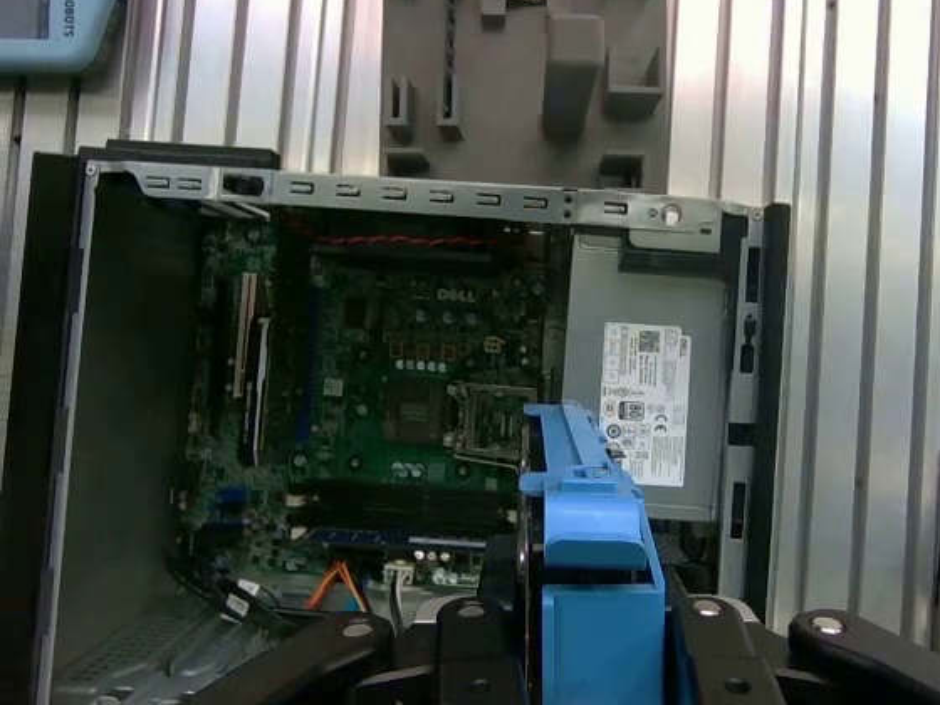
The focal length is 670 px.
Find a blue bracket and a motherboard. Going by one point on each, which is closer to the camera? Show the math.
Blue bracket: at (601, 621), depth ~ 11.5 cm
Motherboard: at (371, 365), depth ~ 46.4 cm
Depths: 11.5 < 46.4
Closer: blue bracket
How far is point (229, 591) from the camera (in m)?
0.40
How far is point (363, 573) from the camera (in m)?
0.44
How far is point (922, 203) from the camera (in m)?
0.49
